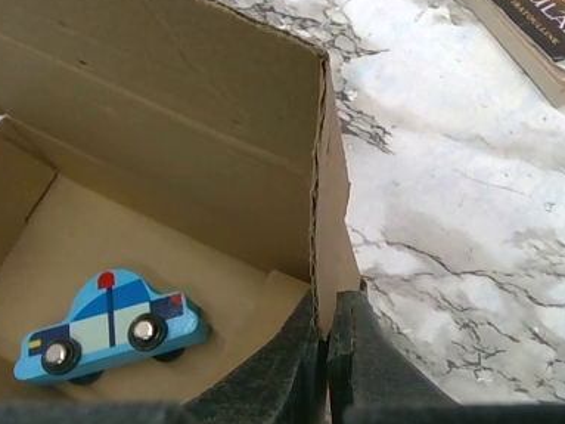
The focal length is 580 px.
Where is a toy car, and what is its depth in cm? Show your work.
Pixel: (118, 322)
Edge pixels: (21, 348), (189, 302)
Span in pixels = sqrt((189 - 21)^2 + (348 - 302)^2) = 174 px
True span ≈ 7.5 cm
Depth = focal length * true span / span in pixels = 580 * 7.5 / 174 = 25.0 cm
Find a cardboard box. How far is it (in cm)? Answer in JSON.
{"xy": [165, 145], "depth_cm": 17.9}
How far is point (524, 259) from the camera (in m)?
0.266
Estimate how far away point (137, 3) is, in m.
0.113
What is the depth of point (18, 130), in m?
0.249
